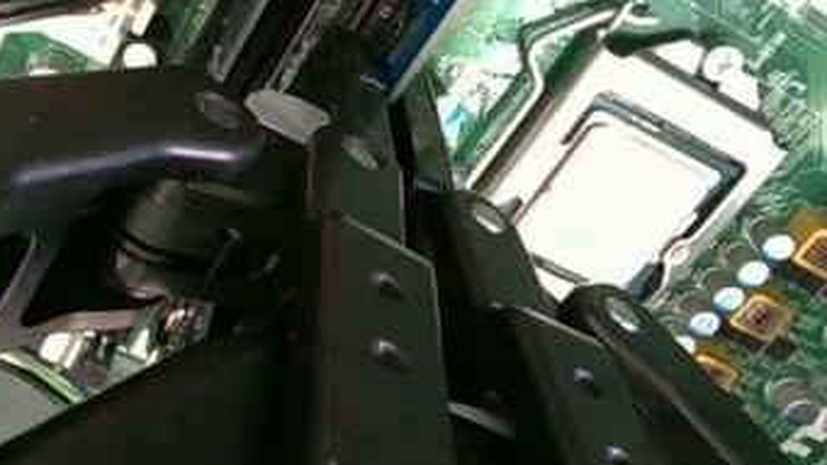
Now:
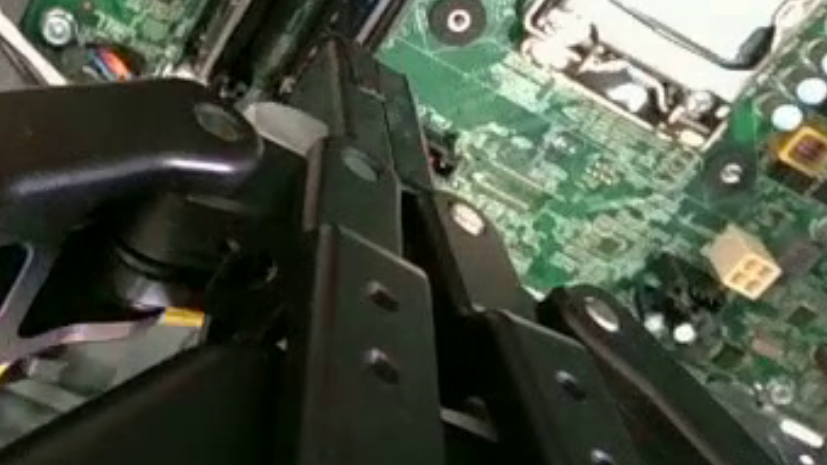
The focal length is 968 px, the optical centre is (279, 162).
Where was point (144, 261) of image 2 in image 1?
on the gripper
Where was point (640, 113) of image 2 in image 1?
hidden
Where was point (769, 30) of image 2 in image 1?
[659, 266]
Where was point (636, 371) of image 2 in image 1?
on the gripper
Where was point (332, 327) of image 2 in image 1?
on the gripper
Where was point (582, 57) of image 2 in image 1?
hidden
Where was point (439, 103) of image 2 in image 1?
hidden
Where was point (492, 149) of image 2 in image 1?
hidden
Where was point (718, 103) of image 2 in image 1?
hidden
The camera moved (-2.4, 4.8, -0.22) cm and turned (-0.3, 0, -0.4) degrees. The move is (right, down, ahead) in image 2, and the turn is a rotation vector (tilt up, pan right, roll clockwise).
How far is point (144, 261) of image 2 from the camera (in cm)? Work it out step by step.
Same point in image 1: it moves with the camera, so can't triangulate
Estimated depth ≈ 11.3 cm
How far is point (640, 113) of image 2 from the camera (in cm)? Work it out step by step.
Same point in image 1: hidden, so can't triangulate
Estimated depth ≈ 21.2 cm
